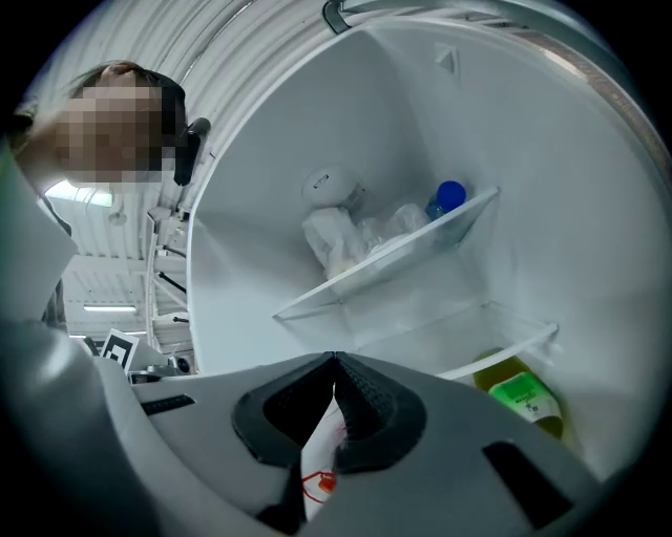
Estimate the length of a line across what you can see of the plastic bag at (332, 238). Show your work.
Actual size ~ 11.4 cm
Endpoints: (313, 250), (355, 226)
Apparent size = sqrt((355 - 313)**2 + (250 - 226)**2) = 48 px
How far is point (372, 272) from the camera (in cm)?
29.4
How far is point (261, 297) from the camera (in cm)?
30.4
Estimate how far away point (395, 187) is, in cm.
37.1
